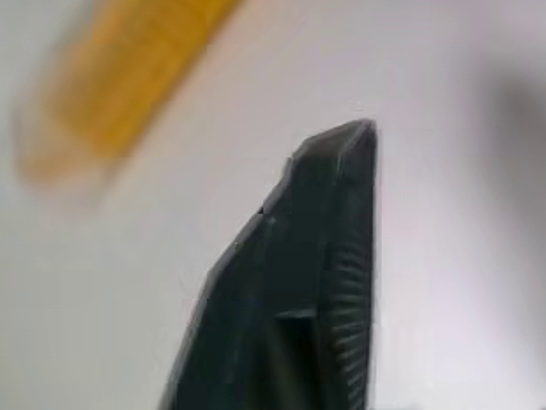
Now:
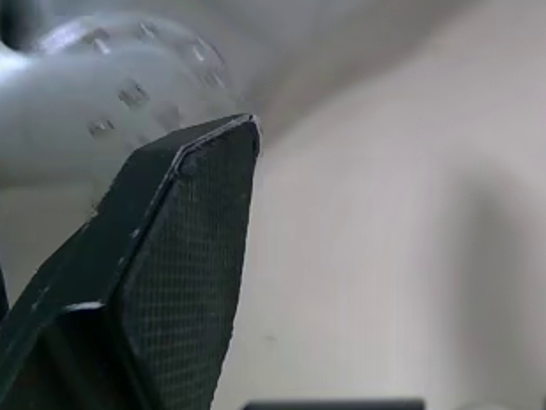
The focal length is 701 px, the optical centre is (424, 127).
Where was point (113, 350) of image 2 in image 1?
on the gripper
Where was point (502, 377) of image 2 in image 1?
hidden
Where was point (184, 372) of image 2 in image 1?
on the gripper
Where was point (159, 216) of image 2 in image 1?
on the gripper
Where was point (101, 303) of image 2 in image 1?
on the gripper
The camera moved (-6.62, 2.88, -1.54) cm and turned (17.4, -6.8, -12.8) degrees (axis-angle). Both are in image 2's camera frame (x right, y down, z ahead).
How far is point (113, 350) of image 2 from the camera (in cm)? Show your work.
Same point in image 1: it moves with the camera, so can't triangulate
Depth ≈ 6.2 cm
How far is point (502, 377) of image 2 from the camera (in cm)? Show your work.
Same point in image 1: hidden, so can't triangulate
Depth ≈ 15.3 cm
